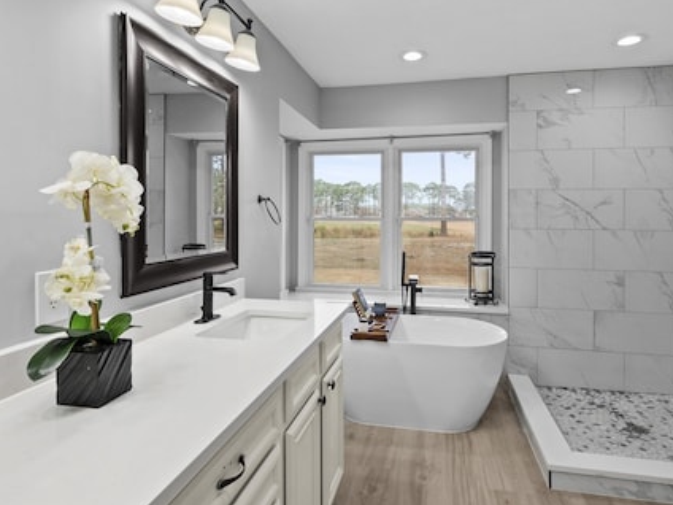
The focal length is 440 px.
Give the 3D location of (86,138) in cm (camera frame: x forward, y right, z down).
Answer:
(128, -72, -33)

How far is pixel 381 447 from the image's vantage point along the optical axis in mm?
2566

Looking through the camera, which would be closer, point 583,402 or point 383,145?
point 583,402

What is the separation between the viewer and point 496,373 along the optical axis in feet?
8.79

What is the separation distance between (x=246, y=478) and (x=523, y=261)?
9.41 feet

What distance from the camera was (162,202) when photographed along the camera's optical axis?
162 cm

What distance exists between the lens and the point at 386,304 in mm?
3528

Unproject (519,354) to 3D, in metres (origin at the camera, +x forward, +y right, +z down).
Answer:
(3.32, 1.43, 0.79)

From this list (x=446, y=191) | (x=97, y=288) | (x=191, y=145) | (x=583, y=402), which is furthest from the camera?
(x=446, y=191)

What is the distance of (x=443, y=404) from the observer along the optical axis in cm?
268

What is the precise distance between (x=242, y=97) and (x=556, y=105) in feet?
7.79

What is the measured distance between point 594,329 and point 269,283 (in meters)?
2.45

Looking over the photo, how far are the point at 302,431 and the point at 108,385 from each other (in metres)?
0.65

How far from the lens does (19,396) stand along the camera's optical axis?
1024mm

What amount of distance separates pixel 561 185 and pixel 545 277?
706 mm

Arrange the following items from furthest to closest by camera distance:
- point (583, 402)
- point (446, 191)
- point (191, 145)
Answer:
point (446, 191), point (583, 402), point (191, 145)

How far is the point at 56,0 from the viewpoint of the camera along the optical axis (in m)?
1.17

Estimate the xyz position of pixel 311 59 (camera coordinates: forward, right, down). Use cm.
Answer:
(299, -16, -132)

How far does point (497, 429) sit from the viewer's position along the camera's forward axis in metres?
2.76

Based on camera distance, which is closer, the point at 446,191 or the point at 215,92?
the point at 215,92

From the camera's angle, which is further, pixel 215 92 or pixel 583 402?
pixel 583 402

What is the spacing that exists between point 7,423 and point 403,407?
2258 mm

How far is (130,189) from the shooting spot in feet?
3.34
